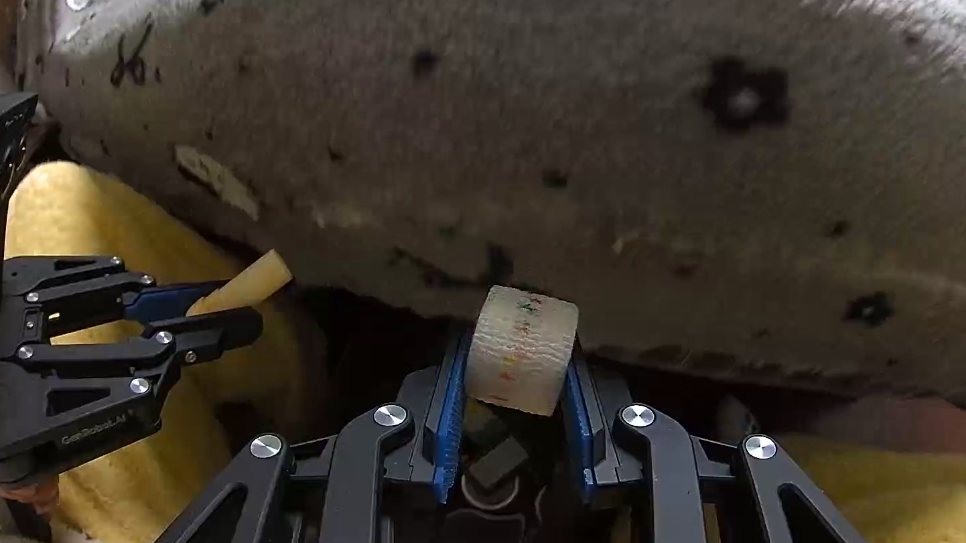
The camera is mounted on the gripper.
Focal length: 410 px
Q1. Is the small white tape roll seen at <522, 359> wider than 4 cm in width? Return JSON.
A1. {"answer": false}

Q2. Seen from the camera, does the tube seen at <249, 282> appear farther or closer than the small white tape roll seen at <522, 359>? Return JSON.
A2. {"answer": "farther"}

Q3. In the picture, is the tube seen at <249, 282> further left or further right than the small white tape roll seen at <522, 359>? Return JSON.
A3. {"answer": "left"}

